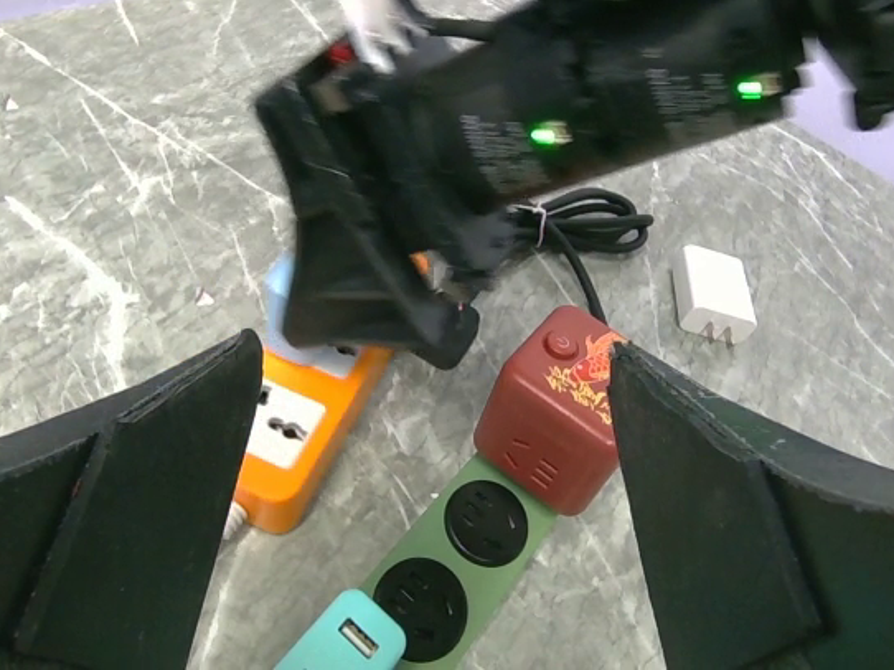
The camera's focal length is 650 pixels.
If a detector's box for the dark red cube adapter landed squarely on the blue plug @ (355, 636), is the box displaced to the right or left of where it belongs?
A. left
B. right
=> A
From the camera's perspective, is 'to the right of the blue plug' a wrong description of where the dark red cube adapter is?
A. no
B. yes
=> A
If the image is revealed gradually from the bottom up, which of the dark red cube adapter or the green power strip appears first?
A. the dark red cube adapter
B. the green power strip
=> B
